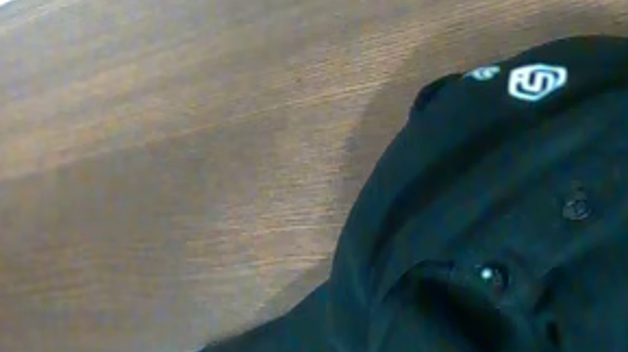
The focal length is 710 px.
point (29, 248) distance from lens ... 53.7cm.
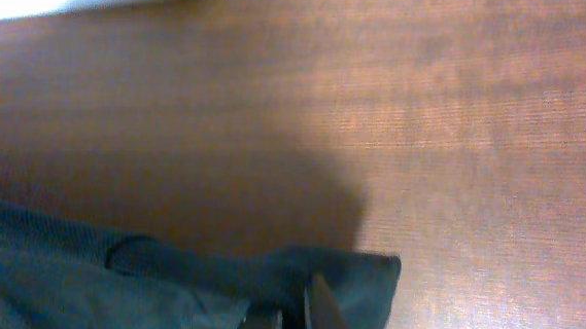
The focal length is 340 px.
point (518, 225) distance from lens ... 22.5cm.
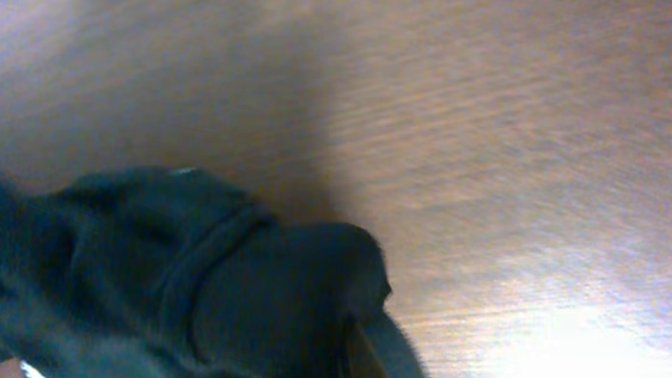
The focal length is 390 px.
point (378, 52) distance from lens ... 24.4cm.
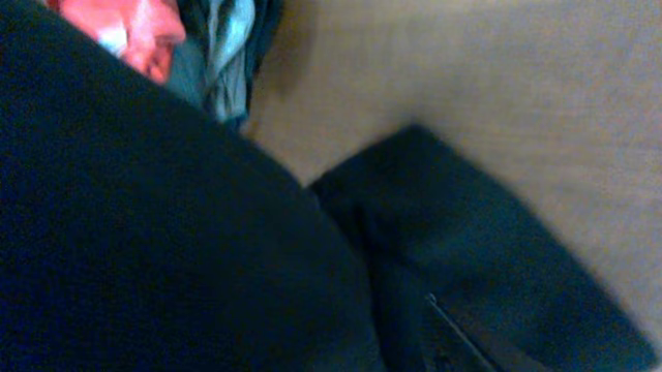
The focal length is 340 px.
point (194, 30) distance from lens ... 28.3cm.
